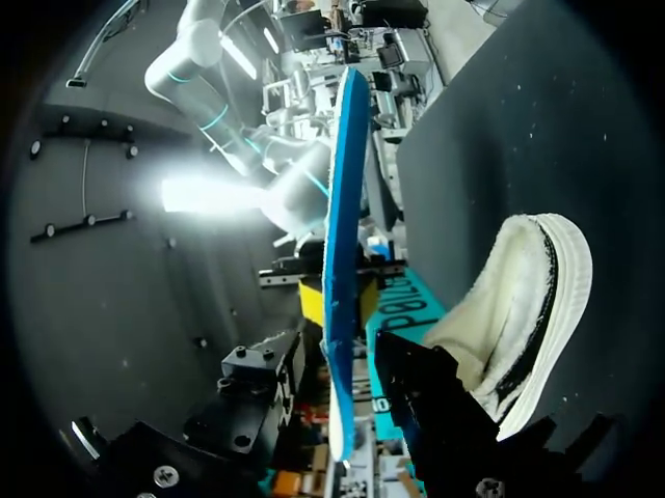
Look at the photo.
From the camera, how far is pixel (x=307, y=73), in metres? ~1.30 meters
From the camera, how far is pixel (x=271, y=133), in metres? ~0.52 meters
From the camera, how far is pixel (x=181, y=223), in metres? ~2.17 meters
